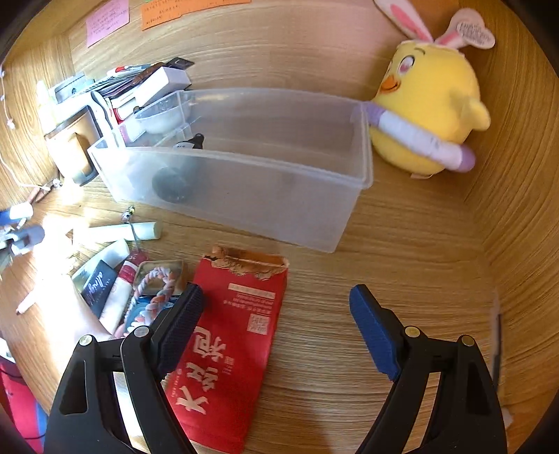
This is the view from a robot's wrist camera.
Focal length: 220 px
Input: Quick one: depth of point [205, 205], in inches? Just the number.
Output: 6.5
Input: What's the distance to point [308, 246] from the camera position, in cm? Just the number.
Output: 16.4
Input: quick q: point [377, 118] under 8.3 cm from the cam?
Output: nope
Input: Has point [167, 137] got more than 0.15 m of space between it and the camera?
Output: yep
